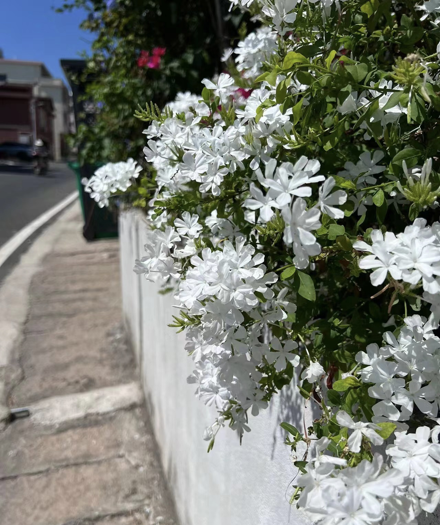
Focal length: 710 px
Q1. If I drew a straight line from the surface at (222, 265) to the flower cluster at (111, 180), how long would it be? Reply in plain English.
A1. Around 18.6 inches, point to point.

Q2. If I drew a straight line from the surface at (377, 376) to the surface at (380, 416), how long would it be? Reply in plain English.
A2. Around 2.2 inches, point to point.

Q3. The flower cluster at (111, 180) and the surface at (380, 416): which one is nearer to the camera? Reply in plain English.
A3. The surface at (380, 416) is closest.

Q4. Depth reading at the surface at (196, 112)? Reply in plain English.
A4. That's 44.7 inches.

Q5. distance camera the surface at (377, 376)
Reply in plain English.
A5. Close to 34.9 inches.

